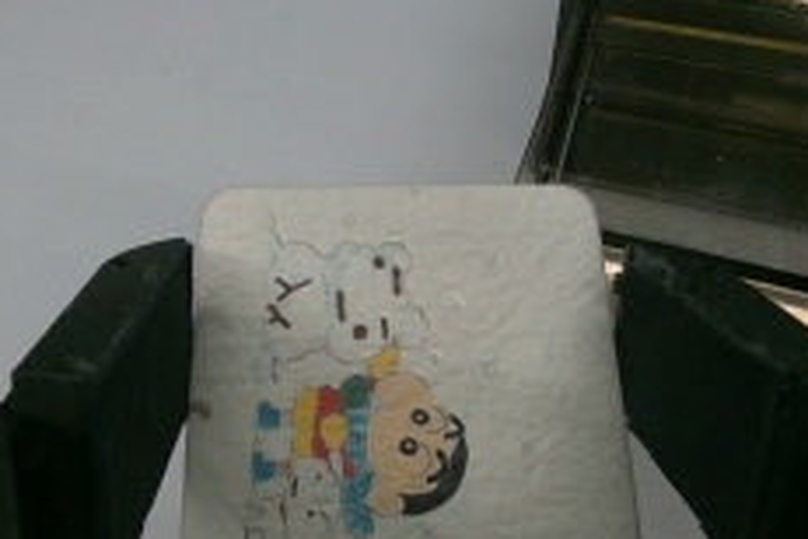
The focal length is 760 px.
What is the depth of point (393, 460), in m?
0.085
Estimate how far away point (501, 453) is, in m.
0.085
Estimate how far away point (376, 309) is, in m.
0.092
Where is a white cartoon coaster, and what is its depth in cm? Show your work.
Pixel: (407, 481)
Edges: (194, 400), (620, 400)
Size in the image = 620 - 194 = 426 px
Actual size ≈ 4.9 cm
Depth = focal length * actual size / size in the image = 760 * 4.9 / 426 = 8.7 cm
